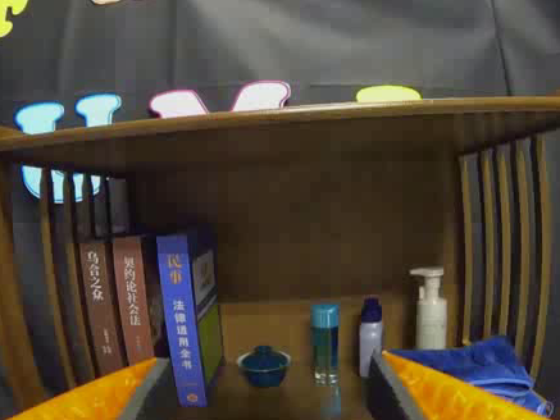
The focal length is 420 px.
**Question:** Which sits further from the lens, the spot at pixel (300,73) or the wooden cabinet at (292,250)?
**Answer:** The spot at pixel (300,73).

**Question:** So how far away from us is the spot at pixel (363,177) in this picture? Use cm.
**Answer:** ~70.8 cm.

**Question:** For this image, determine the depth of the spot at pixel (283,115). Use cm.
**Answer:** ~36.2 cm.

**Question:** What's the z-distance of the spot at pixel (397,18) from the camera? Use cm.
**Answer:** ~93.3 cm.

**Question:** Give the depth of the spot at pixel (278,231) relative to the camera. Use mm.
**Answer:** ~717 mm.

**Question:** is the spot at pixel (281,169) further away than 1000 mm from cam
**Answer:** Nope.

